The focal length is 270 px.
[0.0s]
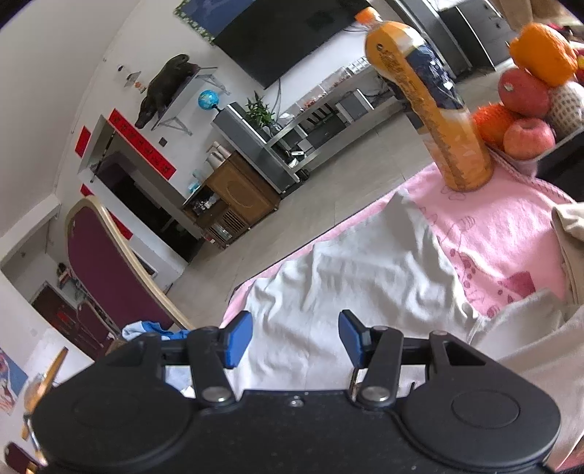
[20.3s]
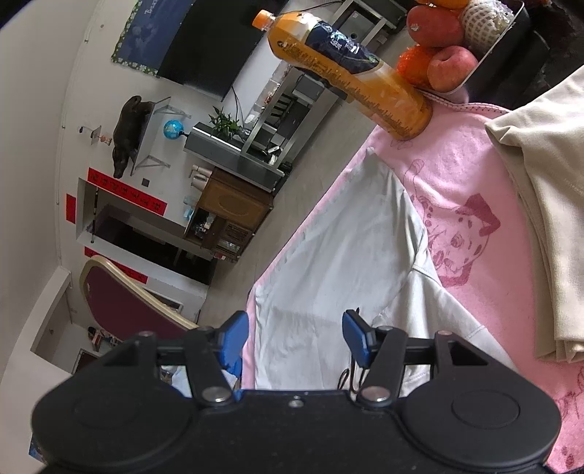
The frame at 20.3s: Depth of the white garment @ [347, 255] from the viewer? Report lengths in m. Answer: 0.41 m
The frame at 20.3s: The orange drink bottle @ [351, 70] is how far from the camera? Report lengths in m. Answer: 0.30 m
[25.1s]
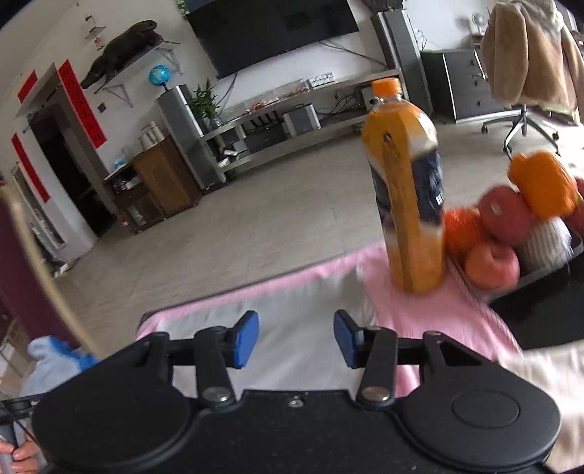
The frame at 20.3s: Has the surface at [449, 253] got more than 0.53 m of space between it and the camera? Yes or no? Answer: no
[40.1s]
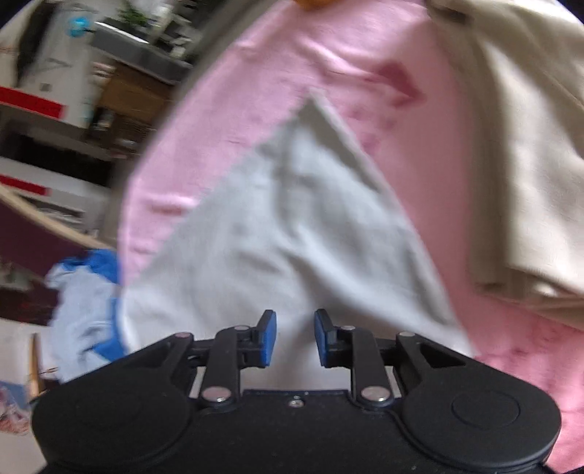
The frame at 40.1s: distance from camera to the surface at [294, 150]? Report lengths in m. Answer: 0.19 m
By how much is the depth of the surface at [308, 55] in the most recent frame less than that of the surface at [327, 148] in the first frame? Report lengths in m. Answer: 2.02 m
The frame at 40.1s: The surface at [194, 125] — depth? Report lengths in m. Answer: 0.37 m
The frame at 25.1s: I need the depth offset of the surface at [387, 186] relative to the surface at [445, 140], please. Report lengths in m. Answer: -1.24 m
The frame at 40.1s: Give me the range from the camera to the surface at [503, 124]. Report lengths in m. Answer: 0.09 m
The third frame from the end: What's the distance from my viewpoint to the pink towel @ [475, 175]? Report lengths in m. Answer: 0.24 m
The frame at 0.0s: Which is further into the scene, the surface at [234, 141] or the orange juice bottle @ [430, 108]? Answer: the surface at [234, 141]
